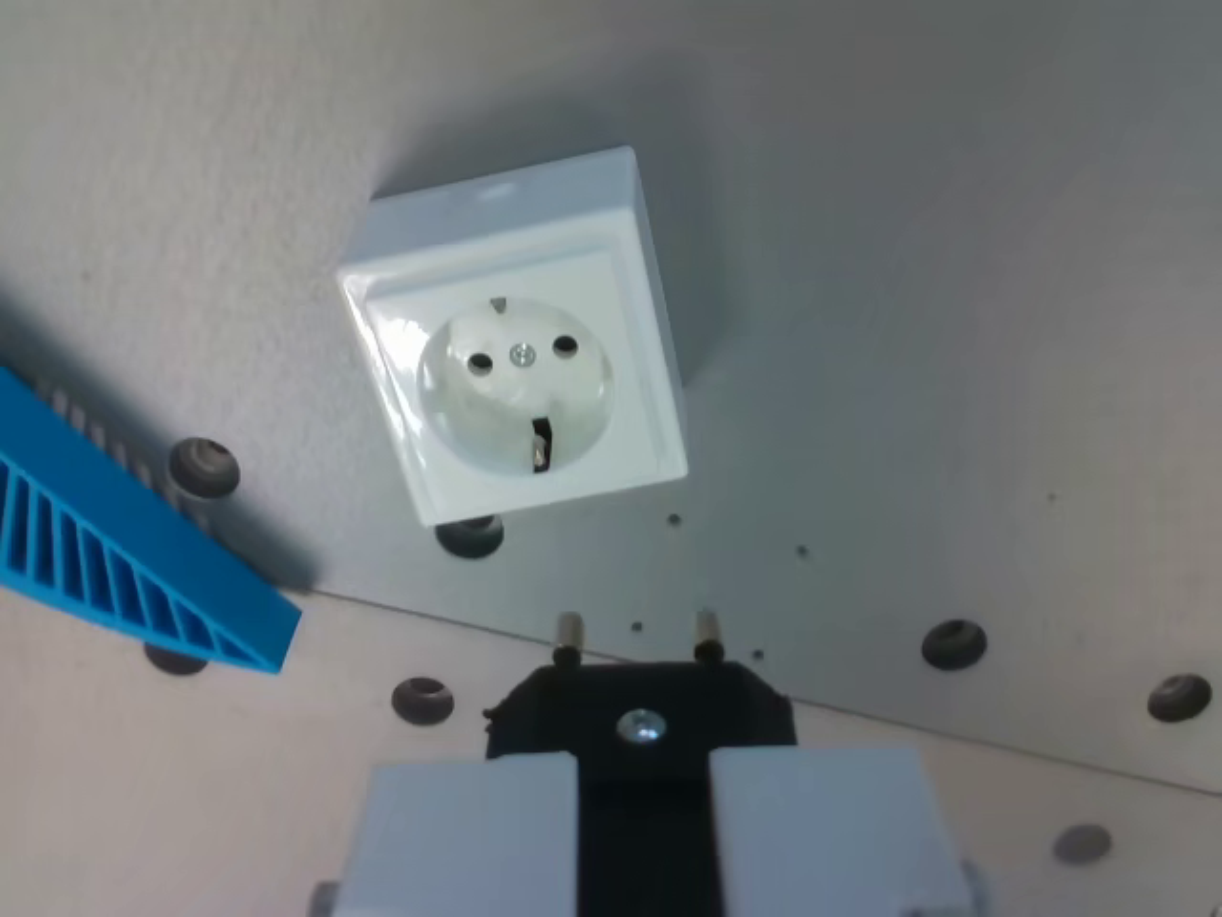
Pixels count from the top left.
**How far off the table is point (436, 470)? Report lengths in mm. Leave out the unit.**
46

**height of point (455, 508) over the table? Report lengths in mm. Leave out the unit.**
47

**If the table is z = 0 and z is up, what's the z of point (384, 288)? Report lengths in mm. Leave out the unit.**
47

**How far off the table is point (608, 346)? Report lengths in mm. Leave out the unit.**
47

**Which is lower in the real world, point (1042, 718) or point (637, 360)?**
point (1042, 718)

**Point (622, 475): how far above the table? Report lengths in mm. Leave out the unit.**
49

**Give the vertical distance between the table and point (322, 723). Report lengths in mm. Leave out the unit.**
0

